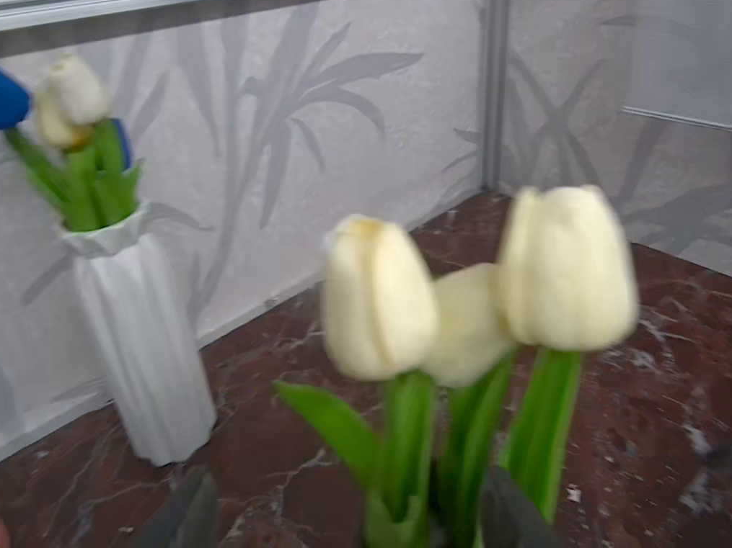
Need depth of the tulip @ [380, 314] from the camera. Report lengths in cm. Roughly 13.2 cm
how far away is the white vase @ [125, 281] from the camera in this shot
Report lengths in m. Roughly 0.386 m
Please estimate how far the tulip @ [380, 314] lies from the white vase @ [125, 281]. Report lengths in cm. Roughly 31.5 cm
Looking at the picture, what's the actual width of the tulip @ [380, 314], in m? Roughly 0.032 m
